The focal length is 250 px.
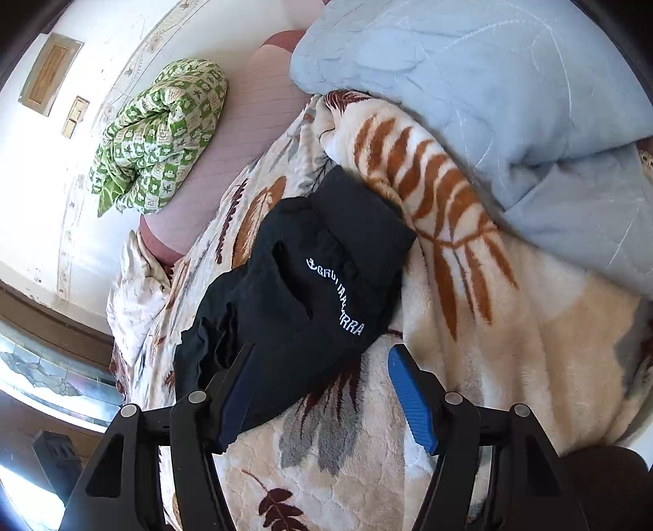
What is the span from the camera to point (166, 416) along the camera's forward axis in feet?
0.216

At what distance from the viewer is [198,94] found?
1.199 feet

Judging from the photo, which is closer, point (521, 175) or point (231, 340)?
point (521, 175)

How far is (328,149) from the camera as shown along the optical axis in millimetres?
251

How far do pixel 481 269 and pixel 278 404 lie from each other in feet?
0.564

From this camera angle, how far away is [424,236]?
14.0 centimetres

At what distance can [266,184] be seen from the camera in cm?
41.0

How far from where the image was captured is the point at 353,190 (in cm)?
16.2

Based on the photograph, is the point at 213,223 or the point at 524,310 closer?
the point at 524,310

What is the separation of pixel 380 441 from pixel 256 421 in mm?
119

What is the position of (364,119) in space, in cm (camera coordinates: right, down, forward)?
(3.1, -12.1, 15.7)

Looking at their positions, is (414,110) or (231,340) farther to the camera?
(231,340)

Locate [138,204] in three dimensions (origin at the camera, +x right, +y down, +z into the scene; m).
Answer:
(-0.495, -0.207, 0.518)

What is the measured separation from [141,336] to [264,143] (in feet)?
2.256

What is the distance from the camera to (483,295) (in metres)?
0.101

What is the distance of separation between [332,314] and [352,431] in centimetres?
7.9

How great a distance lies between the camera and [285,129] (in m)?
0.519

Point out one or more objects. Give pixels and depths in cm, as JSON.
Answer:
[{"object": "pale blue quilt", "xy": [489, 102], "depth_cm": 8.6}]
